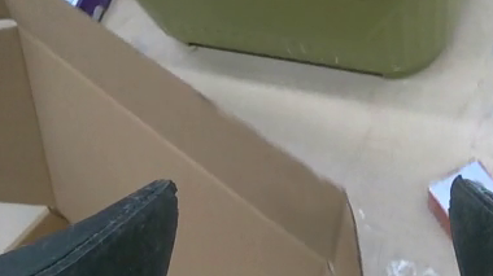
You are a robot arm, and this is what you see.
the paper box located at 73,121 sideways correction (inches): left by 6.1
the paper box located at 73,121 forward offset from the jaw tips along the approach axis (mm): 131
